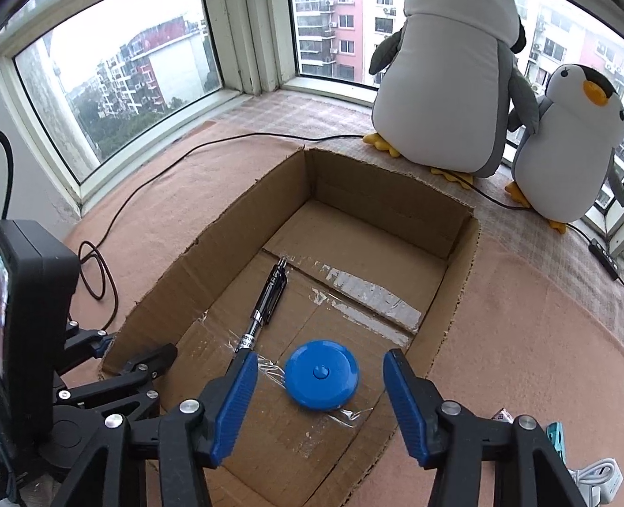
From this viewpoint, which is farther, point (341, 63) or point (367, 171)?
point (341, 63)

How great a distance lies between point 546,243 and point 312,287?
290 mm

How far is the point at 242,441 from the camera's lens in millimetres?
156

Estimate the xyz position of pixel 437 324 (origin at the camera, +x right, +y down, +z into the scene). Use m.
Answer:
(0.079, 0.043, 0.155)

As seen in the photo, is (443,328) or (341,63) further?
(341,63)

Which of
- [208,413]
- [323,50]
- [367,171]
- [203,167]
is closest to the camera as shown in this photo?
[208,413]

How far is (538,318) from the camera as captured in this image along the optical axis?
0.190 m

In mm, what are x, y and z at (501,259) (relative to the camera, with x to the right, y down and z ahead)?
(193, 0, 230)

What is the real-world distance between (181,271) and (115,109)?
41.6 centimetres

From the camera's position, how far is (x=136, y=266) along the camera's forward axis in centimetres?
26.2

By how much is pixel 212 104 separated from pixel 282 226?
389 mm

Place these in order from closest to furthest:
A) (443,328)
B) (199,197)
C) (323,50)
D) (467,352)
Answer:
(443,328) → (467,352) → (199,197) → (323,50)

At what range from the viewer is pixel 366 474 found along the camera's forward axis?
95mm

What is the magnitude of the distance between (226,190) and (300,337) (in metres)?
0.205

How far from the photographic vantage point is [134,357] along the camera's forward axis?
149 millimetres

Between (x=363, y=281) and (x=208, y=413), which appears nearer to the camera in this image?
(x=208, y=413)

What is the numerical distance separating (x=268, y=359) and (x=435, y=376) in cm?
12.8

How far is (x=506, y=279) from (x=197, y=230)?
12.85 inches

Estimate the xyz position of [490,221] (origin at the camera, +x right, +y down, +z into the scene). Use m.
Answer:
(0.203, -0.043, 0.264)

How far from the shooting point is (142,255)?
0.270 metres

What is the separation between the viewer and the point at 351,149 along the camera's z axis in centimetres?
35.1

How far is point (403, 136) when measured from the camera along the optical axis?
0.298m

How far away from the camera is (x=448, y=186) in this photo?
29.9cm
